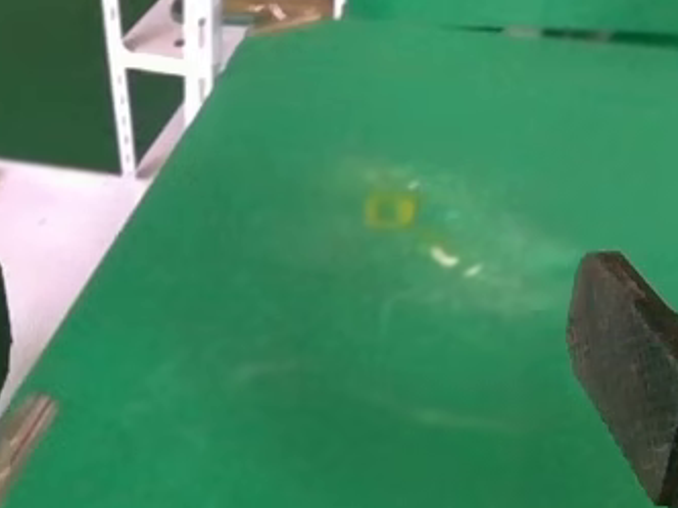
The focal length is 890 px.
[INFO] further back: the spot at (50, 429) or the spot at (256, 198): spot at (256, 198)
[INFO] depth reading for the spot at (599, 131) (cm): 65.5
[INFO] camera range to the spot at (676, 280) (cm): 54.2
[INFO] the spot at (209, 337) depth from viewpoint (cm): 48.2
